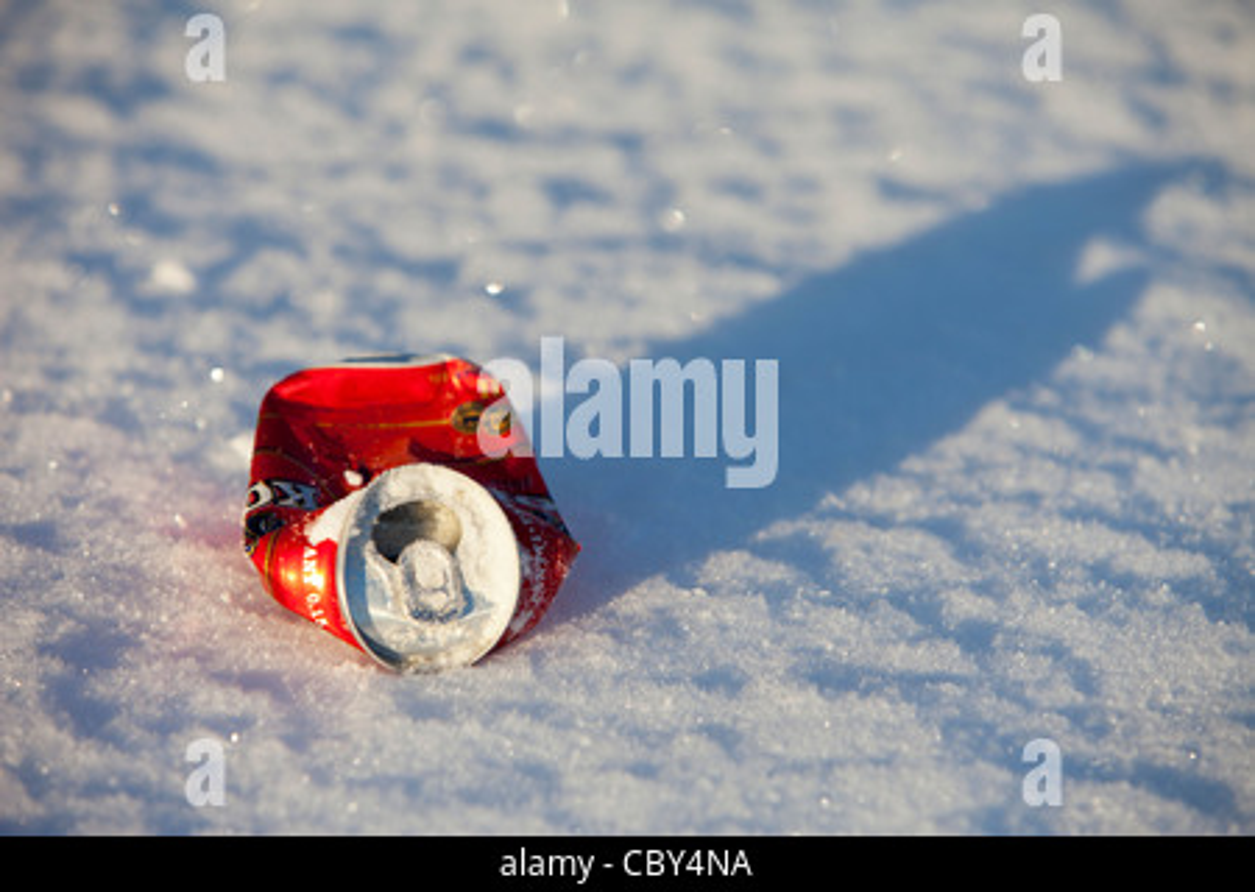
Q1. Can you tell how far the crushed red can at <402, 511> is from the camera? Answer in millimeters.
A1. The crushed red can at <402, 511> has a depth from the camera of 502 millimeters.

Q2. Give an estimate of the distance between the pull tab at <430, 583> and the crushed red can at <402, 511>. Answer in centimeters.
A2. The segment joining the pull tab at <430, 583> and the crushed red can at <402, 511> has a length of 2.5 centimeters.

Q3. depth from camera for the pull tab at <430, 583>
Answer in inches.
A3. From the viewpoint of this photo, the pull tab at <430, 583> is 19.2 inches away.

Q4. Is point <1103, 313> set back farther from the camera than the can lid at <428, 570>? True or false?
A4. true

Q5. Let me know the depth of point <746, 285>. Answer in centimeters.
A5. Looking through the camera, point <746, 285> is about 67.0 centimeters away.

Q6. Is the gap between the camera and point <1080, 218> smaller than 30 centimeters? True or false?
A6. false

